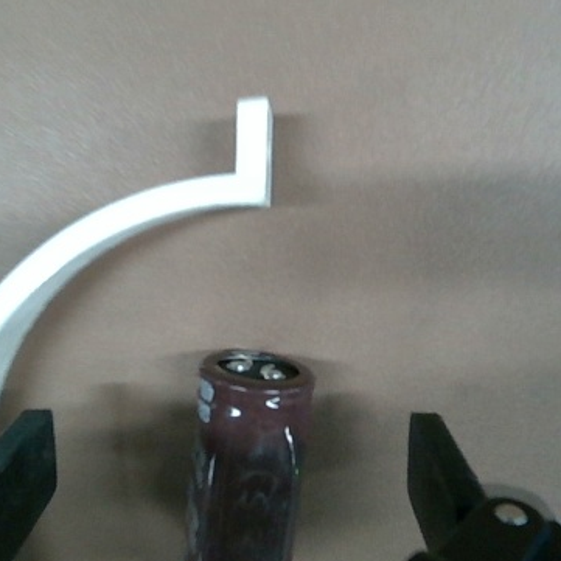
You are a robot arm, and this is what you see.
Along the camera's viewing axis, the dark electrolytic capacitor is 0.143 m out.
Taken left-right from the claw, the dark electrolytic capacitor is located 0.006 m to the right.
